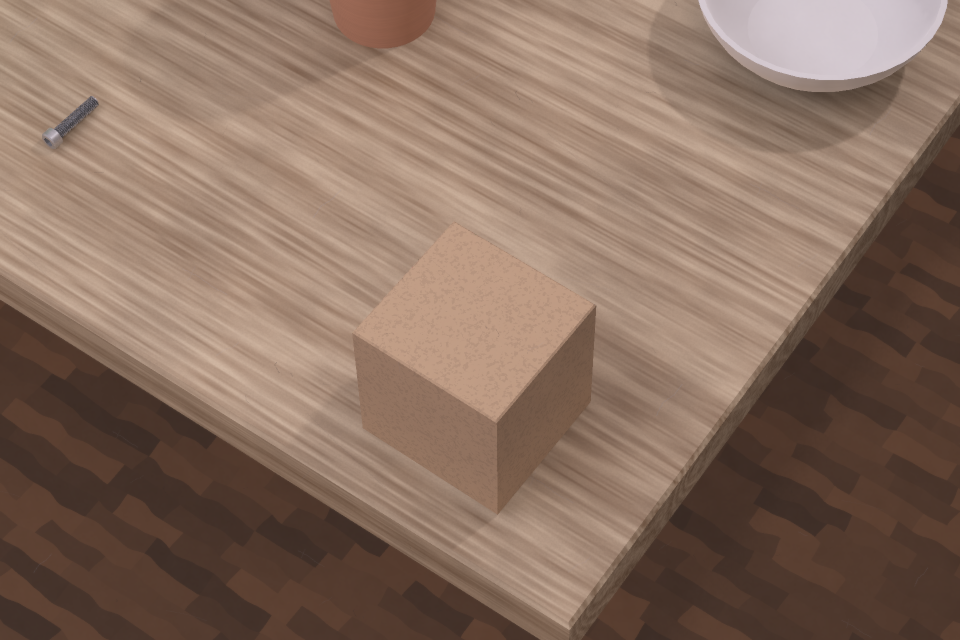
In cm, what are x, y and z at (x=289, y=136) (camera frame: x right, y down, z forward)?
(-9.0, -8.7, 102.3)

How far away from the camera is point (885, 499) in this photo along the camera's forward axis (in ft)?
5.644

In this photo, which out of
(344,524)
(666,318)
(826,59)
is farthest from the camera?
(344,524)

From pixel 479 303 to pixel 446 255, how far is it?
1.08 inches

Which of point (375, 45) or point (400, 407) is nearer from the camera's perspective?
point (400, 407)

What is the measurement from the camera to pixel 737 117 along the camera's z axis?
1.026m

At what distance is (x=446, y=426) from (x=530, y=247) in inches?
5.39

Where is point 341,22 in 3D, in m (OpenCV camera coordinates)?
(-0.067, -0.144, 1.049)

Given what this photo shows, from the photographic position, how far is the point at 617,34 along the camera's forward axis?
41.56 inches

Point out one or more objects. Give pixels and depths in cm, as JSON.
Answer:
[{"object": "bolt", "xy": [69, 123], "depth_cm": 102.1}]

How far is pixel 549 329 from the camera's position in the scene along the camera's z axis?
87.0 cm

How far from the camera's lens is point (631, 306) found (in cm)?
96.8

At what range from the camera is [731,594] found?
65.98 inches

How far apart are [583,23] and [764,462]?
749 mm

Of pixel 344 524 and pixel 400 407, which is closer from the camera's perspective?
pixel 400 407

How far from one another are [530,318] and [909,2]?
0.294m

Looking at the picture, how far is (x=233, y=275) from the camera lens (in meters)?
0.980

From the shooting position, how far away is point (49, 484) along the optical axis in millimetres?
1737
